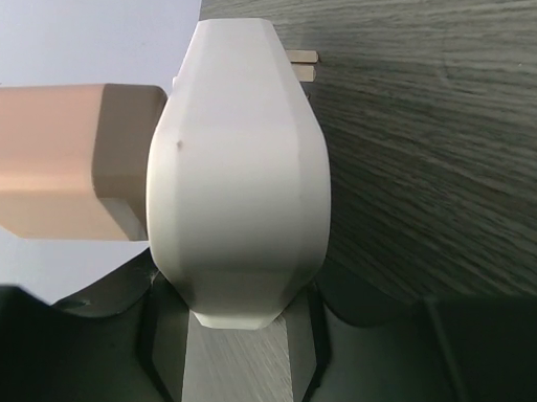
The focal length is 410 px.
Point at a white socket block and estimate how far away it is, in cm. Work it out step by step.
Position in the image: (238, 180)
Edge pixels: (148, 173), (329, 173)
Size in the image = 329 - 148 = 181 px
Physical size ≈ 3.4 cm
Depth = focal length * physical size / size in the image = 410 * 3.4 / 181 = 7.7 cm
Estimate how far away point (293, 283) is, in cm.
8.6
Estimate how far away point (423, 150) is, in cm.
11.4
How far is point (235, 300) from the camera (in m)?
0.096
